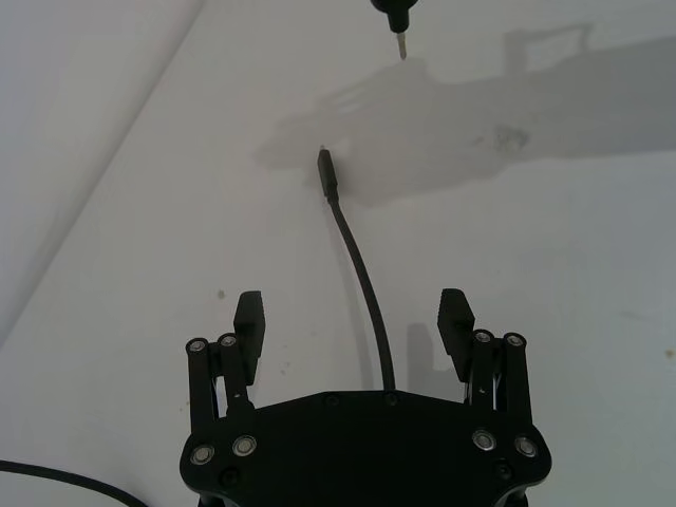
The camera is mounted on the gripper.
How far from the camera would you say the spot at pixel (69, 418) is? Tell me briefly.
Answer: The camera is separated from the spot at pixel (69, 418) by 250 millimeters.
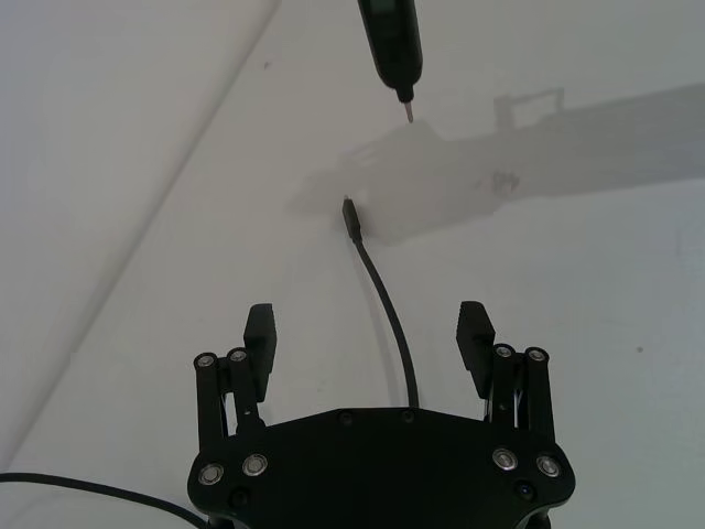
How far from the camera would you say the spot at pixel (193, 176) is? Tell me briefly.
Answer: The camera is separated from the spot at pixel (193, 176) by 402 millimeters.
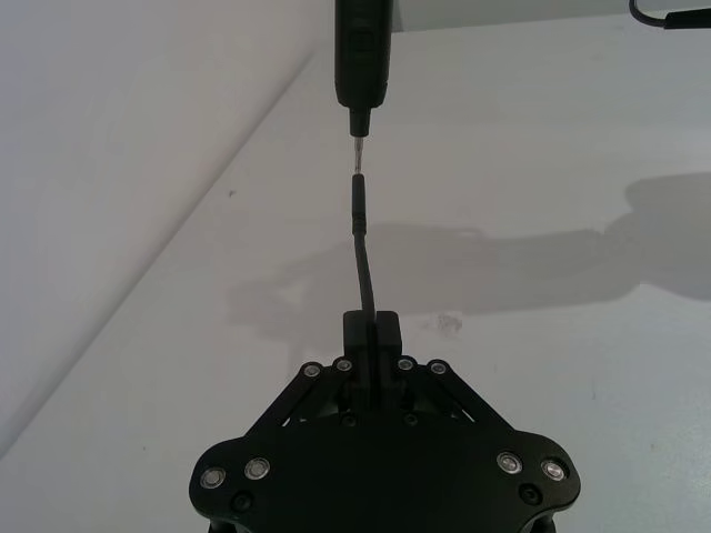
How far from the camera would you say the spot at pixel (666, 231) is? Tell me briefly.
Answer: The camera is separated from the spot at pixel (666, 231) by 354 millimeters.
